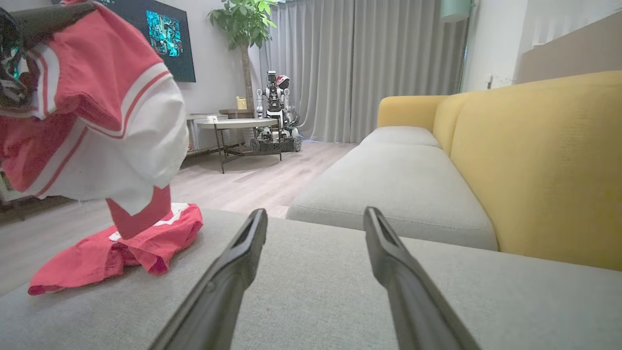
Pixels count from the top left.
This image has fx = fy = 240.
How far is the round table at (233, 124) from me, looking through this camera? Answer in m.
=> 2.176
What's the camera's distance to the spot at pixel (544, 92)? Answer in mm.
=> 522
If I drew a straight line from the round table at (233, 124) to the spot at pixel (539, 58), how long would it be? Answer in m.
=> 2.128
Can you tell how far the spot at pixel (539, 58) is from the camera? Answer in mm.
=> 1154
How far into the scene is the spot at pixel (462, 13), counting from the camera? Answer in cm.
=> 248.6
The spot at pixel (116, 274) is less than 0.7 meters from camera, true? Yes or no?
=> Yes.
